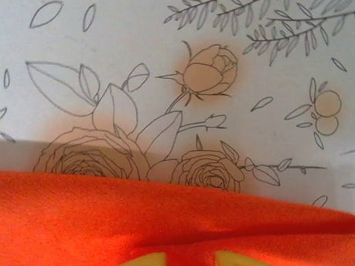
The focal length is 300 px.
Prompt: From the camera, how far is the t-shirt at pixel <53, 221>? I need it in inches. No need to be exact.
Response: ~4in

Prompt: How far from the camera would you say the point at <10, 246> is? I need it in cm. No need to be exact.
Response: ~10cm

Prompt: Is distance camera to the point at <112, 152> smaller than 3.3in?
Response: no

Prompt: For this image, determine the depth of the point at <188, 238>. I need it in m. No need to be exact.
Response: ~0.10m

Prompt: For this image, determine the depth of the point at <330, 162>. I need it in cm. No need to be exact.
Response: ~11cm

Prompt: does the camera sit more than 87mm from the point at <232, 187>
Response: yes

